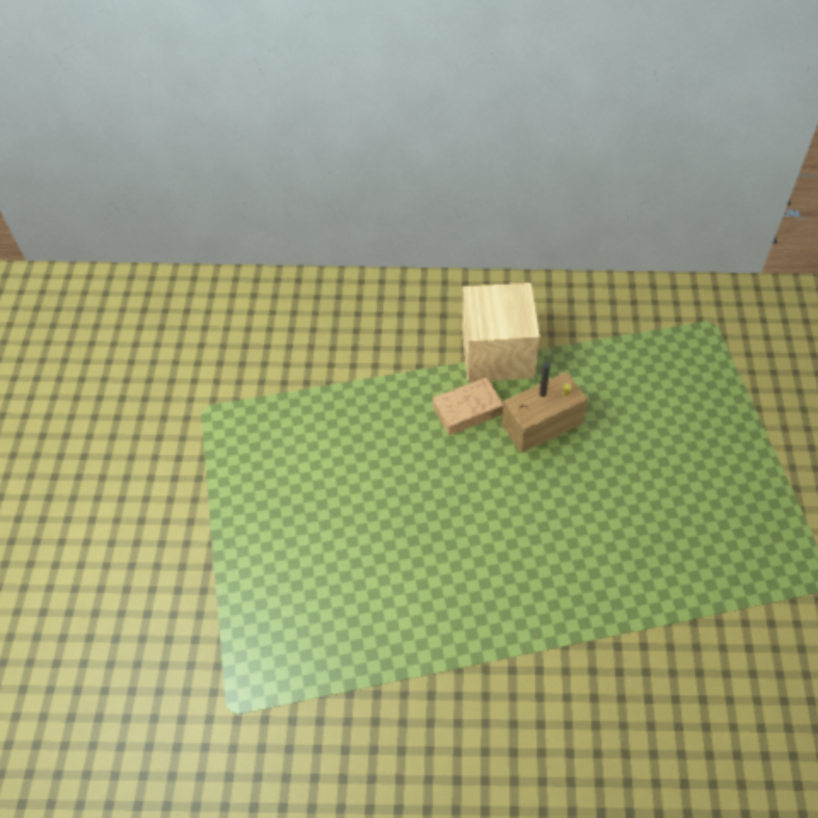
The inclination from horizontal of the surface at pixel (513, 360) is 90 deg.
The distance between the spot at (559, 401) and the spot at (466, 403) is 9 centimetres.
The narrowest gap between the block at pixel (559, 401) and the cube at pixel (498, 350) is 3 centimetres.
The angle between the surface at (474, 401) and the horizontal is 0 deg.
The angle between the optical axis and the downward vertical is 34 deg.
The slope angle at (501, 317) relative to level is 0 deg.
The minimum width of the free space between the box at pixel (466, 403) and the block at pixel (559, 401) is 1 centimetre.
